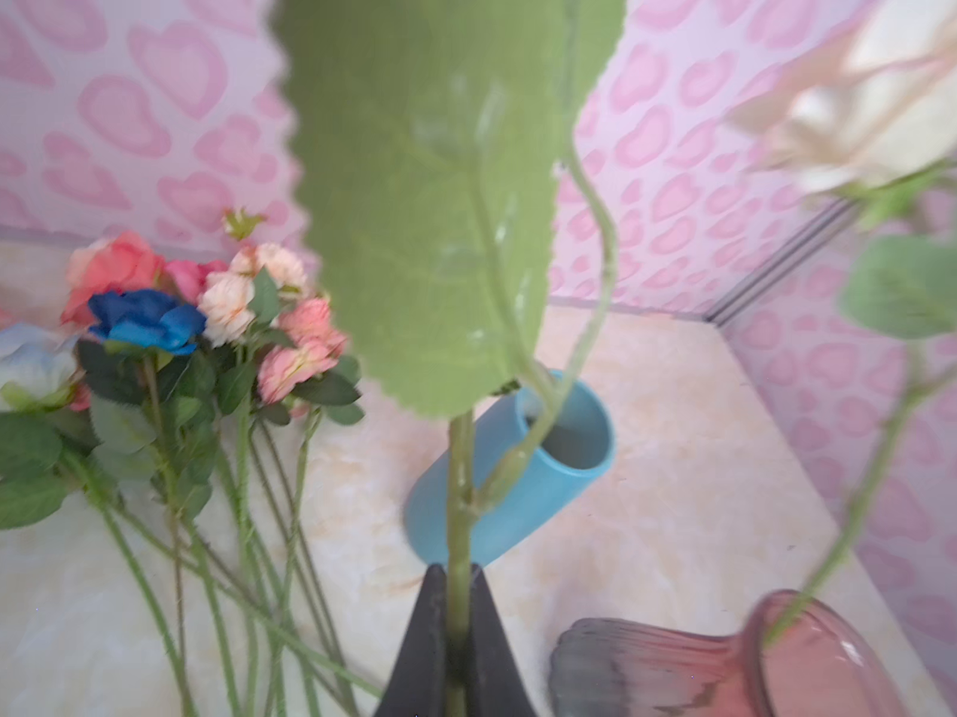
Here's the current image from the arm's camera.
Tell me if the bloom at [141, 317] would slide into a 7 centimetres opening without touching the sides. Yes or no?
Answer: yes
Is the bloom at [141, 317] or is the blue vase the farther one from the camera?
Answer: the bloom
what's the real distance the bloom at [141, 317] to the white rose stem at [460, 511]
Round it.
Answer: ~32 centimetres
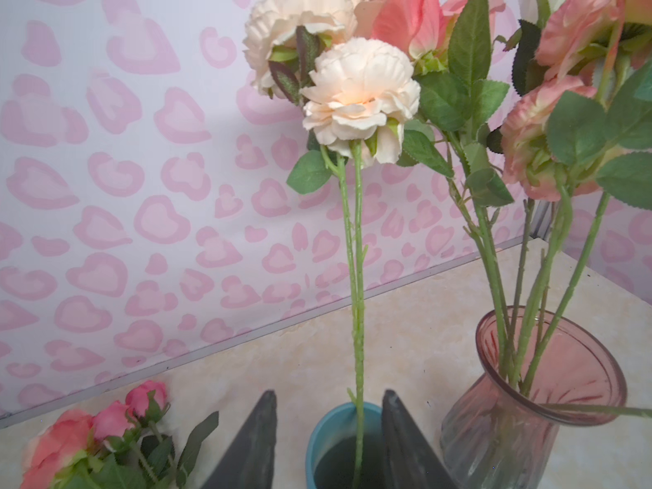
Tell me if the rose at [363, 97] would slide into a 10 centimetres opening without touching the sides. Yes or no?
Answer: yes
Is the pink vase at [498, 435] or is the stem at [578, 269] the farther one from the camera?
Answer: the pink vase
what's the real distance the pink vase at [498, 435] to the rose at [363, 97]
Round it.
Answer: ~30 centimetres
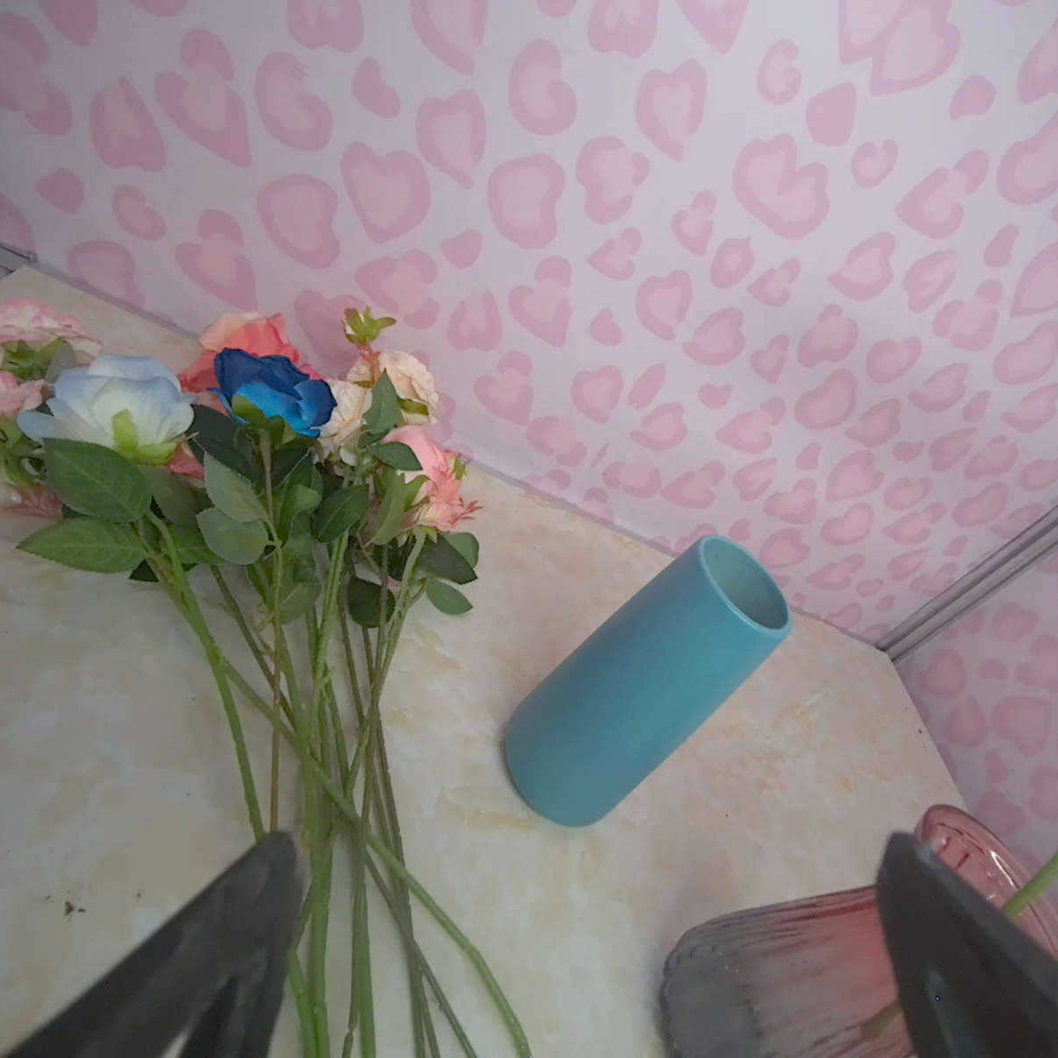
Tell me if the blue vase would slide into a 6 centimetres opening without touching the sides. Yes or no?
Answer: no
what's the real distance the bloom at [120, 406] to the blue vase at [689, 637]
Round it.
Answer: ~36 centimetres
